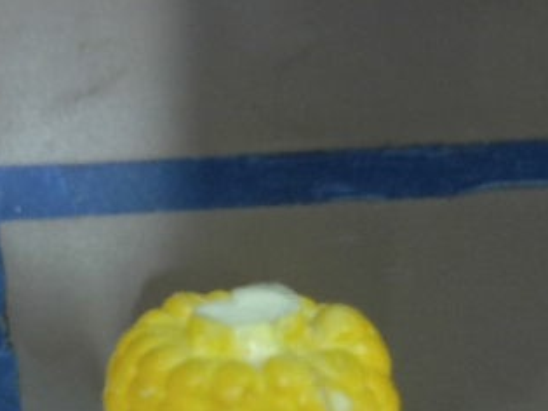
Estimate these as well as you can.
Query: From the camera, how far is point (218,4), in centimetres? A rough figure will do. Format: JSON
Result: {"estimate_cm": 15}
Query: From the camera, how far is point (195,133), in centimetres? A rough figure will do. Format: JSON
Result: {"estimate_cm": 15}
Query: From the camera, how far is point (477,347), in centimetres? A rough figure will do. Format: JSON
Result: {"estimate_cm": 17}
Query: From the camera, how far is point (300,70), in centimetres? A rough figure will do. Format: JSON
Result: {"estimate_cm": 15}
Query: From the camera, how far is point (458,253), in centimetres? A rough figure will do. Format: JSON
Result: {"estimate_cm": 16}
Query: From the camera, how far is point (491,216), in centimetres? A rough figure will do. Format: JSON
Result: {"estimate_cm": 16}
